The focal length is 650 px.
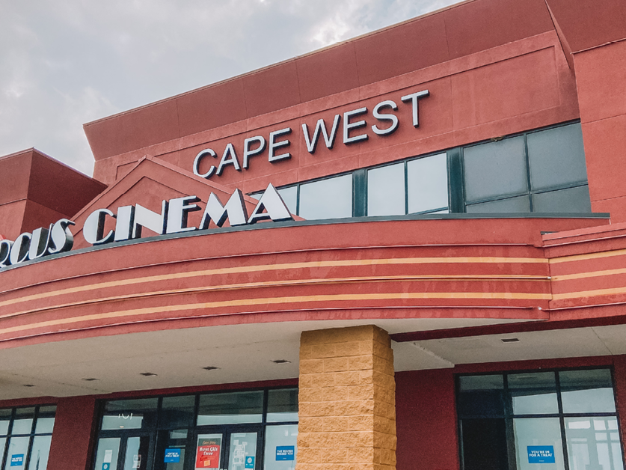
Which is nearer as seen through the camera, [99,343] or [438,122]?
[99,343]

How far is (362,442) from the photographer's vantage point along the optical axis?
34.0ft

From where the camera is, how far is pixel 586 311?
10.0 metres

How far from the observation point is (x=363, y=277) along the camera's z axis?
34.8 feet

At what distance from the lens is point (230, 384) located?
17.2m

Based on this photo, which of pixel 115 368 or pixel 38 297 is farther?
pixel 115 368

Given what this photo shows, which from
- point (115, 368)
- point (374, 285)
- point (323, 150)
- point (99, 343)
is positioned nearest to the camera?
point (374, 285)

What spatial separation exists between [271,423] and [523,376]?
20.8 feet

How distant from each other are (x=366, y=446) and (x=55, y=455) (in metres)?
12.7

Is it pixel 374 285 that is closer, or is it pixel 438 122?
pixel 374 285

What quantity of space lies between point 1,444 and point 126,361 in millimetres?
9644

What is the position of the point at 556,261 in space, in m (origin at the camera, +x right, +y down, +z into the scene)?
(3.93, 0.43, 10.44)

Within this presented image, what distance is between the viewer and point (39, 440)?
20046mm

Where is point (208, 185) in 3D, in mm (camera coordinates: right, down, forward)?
(-2403, -1125, 14871)

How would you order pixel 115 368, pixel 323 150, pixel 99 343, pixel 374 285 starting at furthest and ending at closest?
pixel 323 150 > pixel 115 368 > pixel 99 343 > pixel 374 285

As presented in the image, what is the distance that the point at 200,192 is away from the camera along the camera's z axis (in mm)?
15387

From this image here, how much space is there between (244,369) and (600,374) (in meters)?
7.71

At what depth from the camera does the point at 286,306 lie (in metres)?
10.8

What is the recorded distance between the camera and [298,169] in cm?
1825

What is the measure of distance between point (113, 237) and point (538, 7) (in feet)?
36.5

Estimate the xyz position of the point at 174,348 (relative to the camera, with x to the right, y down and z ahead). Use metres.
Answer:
(-2.77, 2.27, 12.98)

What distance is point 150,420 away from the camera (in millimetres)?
18399

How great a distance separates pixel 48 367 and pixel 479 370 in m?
9.86
